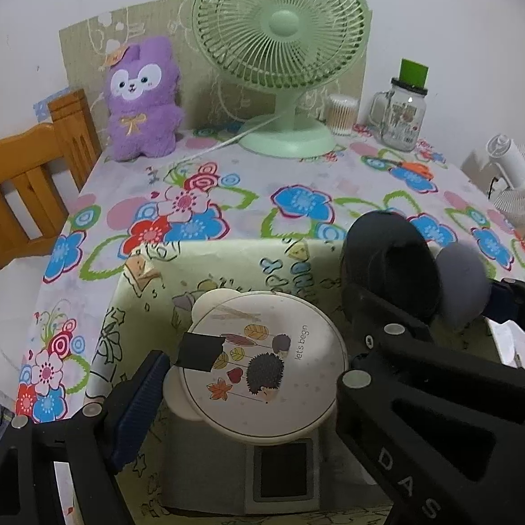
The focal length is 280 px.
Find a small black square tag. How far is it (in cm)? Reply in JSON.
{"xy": [199, 352], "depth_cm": 11.4}
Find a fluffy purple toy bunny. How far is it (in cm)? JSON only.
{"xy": [140, 101], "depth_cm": 33.5}
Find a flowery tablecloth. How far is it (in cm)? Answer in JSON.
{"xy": [300, 191], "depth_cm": 33.8}
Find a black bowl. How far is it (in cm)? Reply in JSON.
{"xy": [390, 263], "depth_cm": 11.9}
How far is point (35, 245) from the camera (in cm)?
54.9
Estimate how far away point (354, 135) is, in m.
0.474
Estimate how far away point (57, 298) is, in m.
0.234
